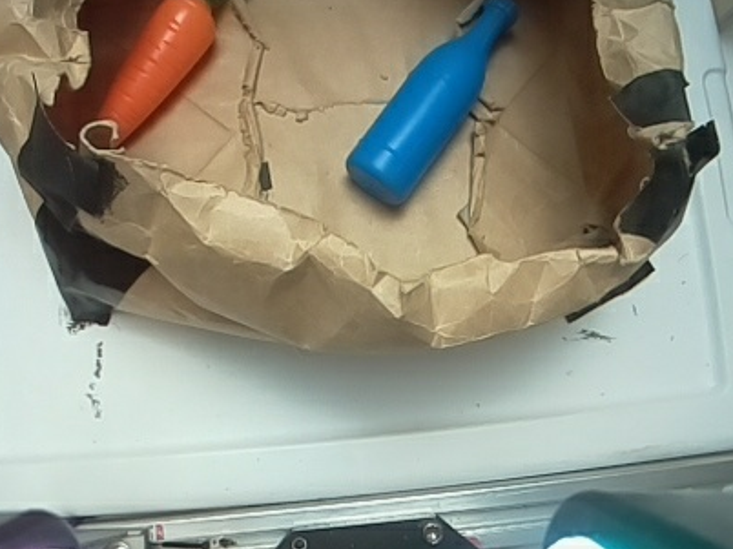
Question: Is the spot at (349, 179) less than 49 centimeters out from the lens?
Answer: Yes.

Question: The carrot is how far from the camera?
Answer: About 28.2 centimeters.

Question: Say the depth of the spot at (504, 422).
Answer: About 29.1 centimeters.

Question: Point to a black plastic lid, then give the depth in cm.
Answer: I'd need a view that shows the black plastic lid, and this one doesn't.

